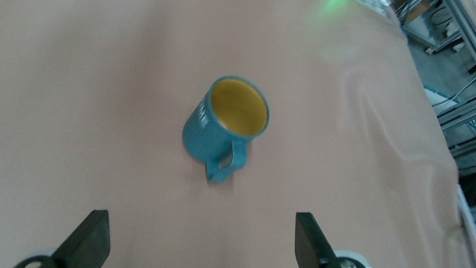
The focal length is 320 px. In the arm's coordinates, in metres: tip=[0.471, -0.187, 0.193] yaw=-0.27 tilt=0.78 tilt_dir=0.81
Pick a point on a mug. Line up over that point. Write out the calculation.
Mug: at (231, 116)
Spot straight below the gripper: (130, 260)
Offset right in the picture ≈ 0.094 m
Offset up in the picture ≈ 0.162 m
Picture right, in the arm's axes = (cos(yaw), sin(yaw)) = (cos(-0.27), sin(-0.27)) = (0.964, -0.267)
Picture up, in the arm's axes = (-sin(yaw), cos(yaw)) = (0.267, 0.964)
Move = offset right * picture right + offset up * picture up = 0.094 * (0.964, -0.267) + 0.162 * (0.267, 0.964) = (0.134, 0.131) m
Goal = tip + move = (0.471, -0.187) + (0.134, 0.131) = (0.605, -0.056) m
Length of the move = sqrt(0.134^2 + 0.131^2) = 0.187 m
Lined up already (within 0.02 m)? 0.187 >= 0.02, so no
